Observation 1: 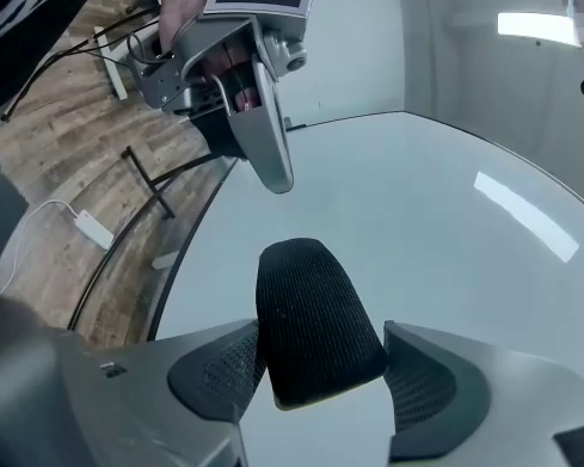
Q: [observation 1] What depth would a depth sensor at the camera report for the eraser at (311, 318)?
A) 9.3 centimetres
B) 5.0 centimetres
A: A
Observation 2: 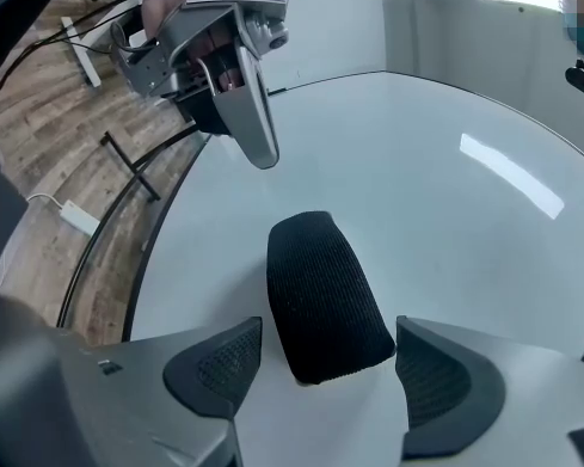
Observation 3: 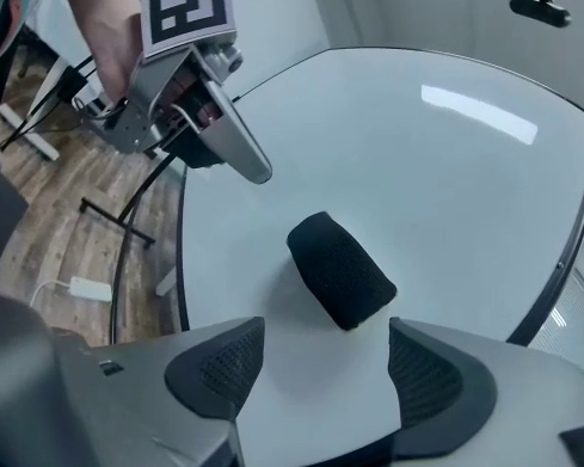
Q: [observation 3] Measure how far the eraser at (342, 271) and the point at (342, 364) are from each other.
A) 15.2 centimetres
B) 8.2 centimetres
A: B
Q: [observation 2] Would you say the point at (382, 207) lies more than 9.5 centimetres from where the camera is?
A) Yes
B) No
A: A
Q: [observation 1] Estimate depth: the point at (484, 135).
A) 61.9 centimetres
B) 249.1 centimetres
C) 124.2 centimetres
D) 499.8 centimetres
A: C
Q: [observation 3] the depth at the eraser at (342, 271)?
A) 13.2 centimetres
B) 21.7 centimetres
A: A
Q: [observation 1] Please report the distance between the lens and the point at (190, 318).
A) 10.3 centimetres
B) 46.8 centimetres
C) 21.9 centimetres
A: C
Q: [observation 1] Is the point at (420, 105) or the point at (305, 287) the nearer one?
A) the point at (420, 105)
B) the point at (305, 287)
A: B
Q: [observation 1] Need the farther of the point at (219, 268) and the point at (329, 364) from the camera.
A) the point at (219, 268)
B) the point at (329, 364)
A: A
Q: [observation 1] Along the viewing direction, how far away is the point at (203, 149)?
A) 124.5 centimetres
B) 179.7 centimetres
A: B
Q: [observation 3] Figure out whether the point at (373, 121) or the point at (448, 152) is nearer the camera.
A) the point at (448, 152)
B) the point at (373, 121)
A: A
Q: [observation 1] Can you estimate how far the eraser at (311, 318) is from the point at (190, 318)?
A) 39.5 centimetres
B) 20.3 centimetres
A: B
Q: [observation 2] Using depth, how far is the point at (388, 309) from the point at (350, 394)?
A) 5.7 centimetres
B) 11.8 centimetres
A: A
